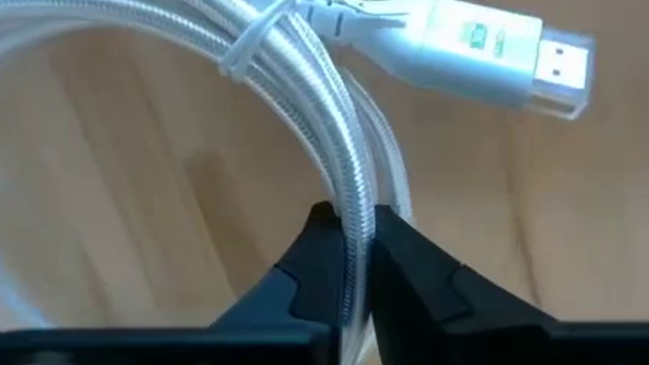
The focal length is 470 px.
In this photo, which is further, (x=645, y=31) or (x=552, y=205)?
(x=552, y=205)

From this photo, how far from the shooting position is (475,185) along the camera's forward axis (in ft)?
0.43

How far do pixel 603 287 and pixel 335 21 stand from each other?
108 mm

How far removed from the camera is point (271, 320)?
60 millimetres

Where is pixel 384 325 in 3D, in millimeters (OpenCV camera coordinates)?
(11, 26, 87)

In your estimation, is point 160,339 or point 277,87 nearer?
point 160,339

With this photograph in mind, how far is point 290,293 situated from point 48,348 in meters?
0.04

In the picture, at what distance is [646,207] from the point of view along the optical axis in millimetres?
125

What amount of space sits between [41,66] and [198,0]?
8.3 cm

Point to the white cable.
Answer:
(290, 80)

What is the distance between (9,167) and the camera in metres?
0.15

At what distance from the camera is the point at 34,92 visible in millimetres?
142

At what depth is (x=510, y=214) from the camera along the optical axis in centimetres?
13.3

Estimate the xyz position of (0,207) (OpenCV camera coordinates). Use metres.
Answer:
(-0.112, 0.009, 0.162)

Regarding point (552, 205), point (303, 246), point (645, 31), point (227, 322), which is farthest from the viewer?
point (552, 205)

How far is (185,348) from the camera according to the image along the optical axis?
0.113ft

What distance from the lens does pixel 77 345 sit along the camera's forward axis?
0.03 meters

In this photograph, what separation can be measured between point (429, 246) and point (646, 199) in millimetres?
79
